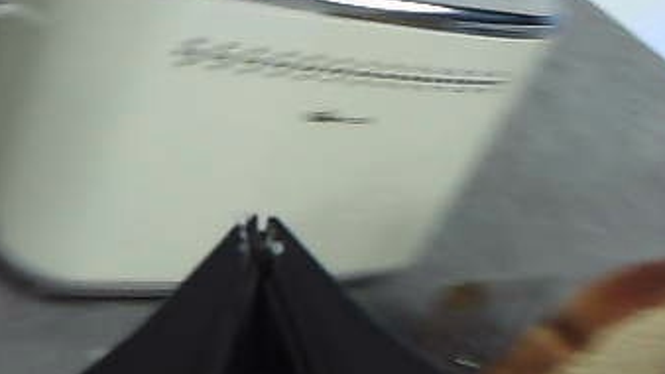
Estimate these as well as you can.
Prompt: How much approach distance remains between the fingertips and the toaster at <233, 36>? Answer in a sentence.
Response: Depth-wise, along the approach, the toaster at <233, 36> lies in front of the fingers by 21.1 centimetres.

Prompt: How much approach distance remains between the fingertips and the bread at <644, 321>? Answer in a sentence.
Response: Depth-wise, along the approach, the bread at <644, 321> lies in front of the fingers by 17.7 centimetres.

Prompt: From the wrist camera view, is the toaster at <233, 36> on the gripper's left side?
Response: Yes.

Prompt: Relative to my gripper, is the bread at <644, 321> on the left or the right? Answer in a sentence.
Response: The lateral correction needed for the bread at <644, 321> is to the right.

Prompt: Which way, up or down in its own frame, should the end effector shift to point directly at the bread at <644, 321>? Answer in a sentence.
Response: To aim directly at the bread at <644, 321>, the end effector must shift, in its own frame, down.

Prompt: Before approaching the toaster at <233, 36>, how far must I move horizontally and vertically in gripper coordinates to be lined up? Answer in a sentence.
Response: The alignment correction needed for the toaster at <233, 36> in the tool frame is 1.1 centimetres to the left and 3.5 centimetres down.

